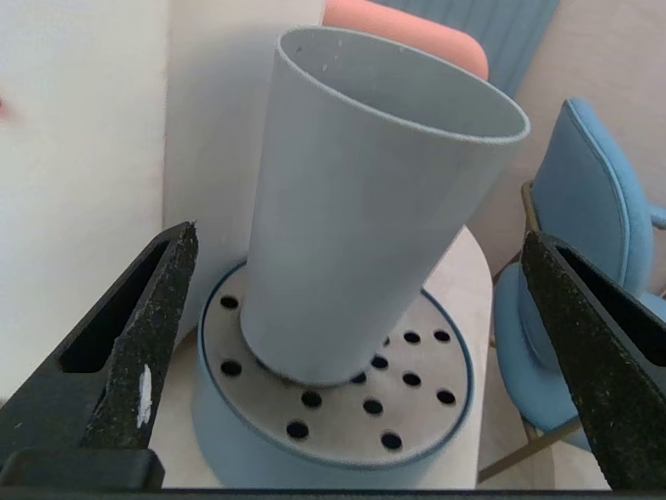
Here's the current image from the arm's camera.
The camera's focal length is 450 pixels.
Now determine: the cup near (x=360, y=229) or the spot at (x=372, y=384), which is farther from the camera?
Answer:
spot at (x=372, y=384)
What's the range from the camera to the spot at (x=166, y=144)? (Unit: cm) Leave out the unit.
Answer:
14.0
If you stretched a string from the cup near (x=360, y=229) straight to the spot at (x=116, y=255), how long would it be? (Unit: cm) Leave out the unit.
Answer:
8.7
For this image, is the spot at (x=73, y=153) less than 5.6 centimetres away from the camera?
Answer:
no
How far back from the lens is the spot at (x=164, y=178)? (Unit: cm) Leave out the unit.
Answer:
14.7
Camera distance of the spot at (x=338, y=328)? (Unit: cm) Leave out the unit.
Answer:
16.3
